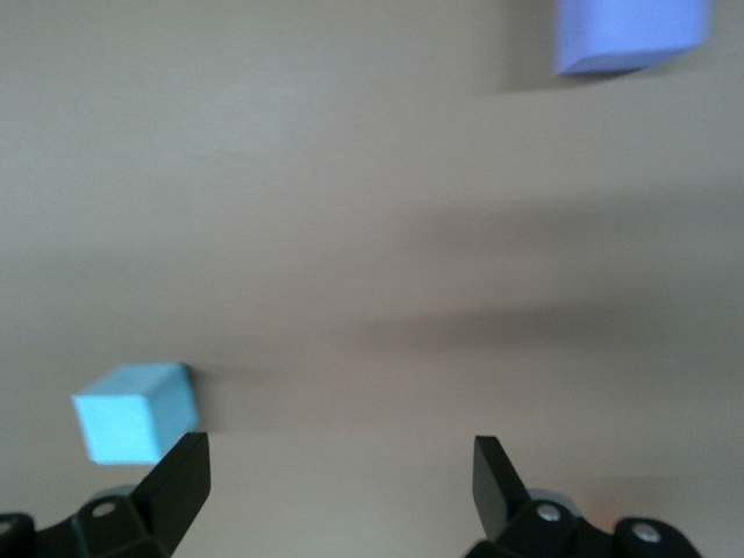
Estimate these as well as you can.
Prompt: How far laterally do the gripper fingers have to travel to be aligned with the blue block at pixel (137, 409) in millimeters?
Response: 169 left

Prompt: The blue block at pixel (137, 409) — how far ahead of the fingertips along the approach axis in millimeters?
Response: 174

